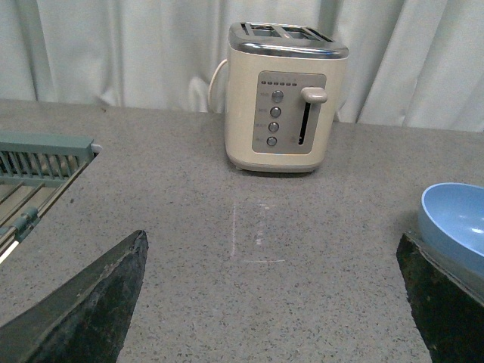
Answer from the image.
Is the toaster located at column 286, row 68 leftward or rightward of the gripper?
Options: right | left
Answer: right
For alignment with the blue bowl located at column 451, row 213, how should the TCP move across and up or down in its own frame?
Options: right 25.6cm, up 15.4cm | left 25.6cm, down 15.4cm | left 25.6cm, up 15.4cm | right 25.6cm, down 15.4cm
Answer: right 25.6cm, down 15.4cm
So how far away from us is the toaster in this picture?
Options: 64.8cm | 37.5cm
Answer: 37.5cm
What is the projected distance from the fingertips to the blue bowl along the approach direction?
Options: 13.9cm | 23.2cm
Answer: 23.2cm
